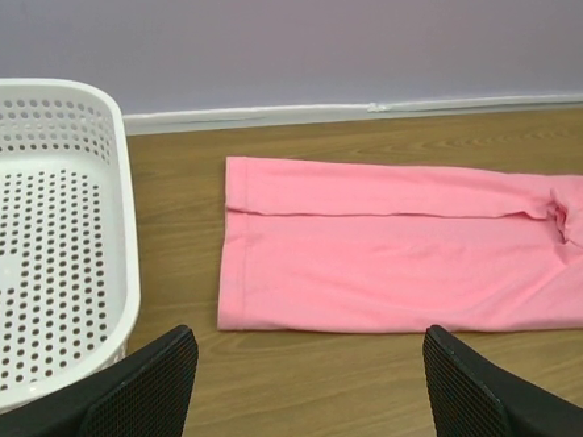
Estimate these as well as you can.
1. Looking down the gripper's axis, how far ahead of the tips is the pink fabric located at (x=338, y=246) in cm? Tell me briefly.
28.0 cm.
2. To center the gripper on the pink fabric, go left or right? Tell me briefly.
Easy: right.
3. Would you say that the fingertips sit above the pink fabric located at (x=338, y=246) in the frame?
No.
